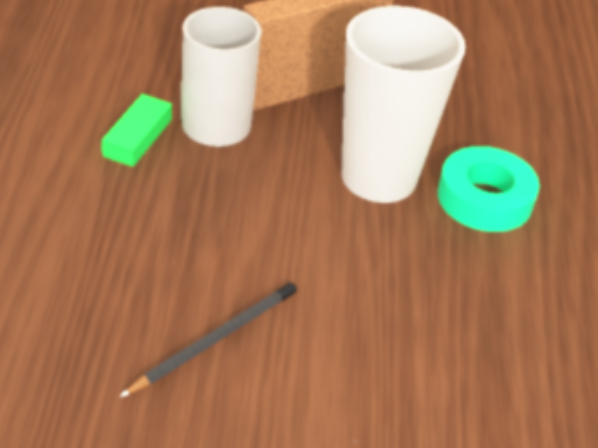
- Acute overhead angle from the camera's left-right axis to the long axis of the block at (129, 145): 68°
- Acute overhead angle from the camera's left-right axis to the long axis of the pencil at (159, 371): 44°
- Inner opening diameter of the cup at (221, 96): 1.9 inches
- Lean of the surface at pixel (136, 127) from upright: 89°
